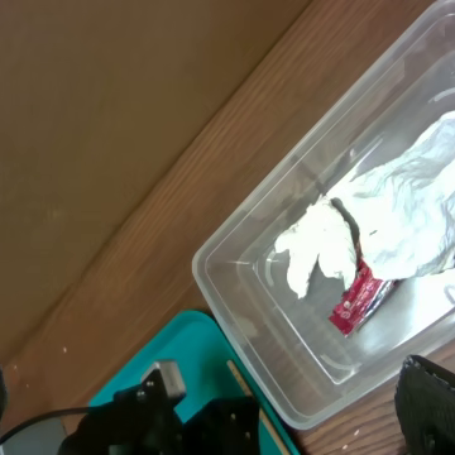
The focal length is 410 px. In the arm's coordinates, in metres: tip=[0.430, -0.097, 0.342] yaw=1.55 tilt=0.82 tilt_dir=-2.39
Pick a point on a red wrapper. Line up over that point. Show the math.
Red wrapper: at (369, 290)
Going straight down, the gripper lands at: (427, 302)
Offset right in the picture ~ -0.042 m
Offset up in the picture ~ 0.011 m
Picture right, in the arm's axes = (cos(yaw), sin(yaw)) = (cos(1.55), sin(1.55)) = (0.021, 1.000)
Picture up, in the arm's axes = (-sin(yaw), cos(yaw)) = (-1.000, 0.021)
Move = offset right * picture right + offset up * picture up = -0.042 * (0.021, 1.000) + 0.011 * (-1.000, 0.021) = (-0.012, -0.042) m
Target = tip + move = (0.430, -0.097) + (-0.012, -0.042) = (0.418, -0.139) m
Distance to move = sqrt((-0.012)**2 + (-0.042)**2) = 0.044 m
Lined up before the move (within 0.02 m)? 0.044 >= 0.02, so no
